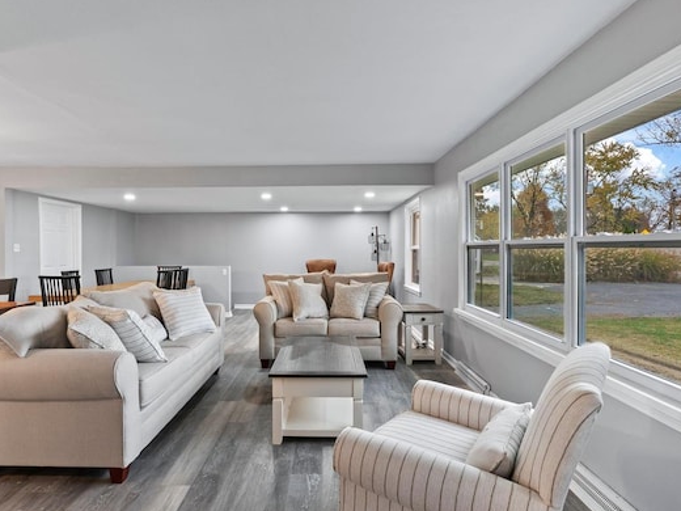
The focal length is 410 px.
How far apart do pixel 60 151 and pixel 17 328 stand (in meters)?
2.98

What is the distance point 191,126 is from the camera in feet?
11.9

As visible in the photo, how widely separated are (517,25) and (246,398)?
3273 millimetres

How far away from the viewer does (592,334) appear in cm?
238

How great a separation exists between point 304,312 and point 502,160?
259 centimetres

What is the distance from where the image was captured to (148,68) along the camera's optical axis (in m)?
2.49

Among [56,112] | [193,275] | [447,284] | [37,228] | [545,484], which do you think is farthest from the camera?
[193,275]

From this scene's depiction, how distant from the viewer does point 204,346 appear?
354cm

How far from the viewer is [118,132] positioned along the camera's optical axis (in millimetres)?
3806

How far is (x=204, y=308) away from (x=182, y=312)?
31 centimetres

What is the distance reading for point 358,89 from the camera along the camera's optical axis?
2.84 metres

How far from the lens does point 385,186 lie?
18.0ft

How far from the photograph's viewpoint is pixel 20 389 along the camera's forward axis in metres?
2.18

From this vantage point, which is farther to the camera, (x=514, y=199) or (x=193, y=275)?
(x=193, y=275)

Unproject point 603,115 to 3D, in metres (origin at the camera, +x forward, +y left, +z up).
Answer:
(2.18, -1.38, 0.73)

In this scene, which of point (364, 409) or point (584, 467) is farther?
point (364, 409)

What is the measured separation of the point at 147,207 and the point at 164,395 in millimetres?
6203

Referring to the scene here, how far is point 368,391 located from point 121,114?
10.4 ft

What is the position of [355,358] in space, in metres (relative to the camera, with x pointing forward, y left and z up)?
(3.08, -0.11, -0.77)

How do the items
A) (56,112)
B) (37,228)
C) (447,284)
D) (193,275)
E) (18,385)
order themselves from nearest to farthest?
(18,385) → (56,112) → (447,284) → (37,228) → (193,275)

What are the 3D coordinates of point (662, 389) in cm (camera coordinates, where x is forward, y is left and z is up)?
(177, -135, -56)

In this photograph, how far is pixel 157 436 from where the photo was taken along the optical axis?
282 cm

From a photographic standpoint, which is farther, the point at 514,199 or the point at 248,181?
the point at 248,181
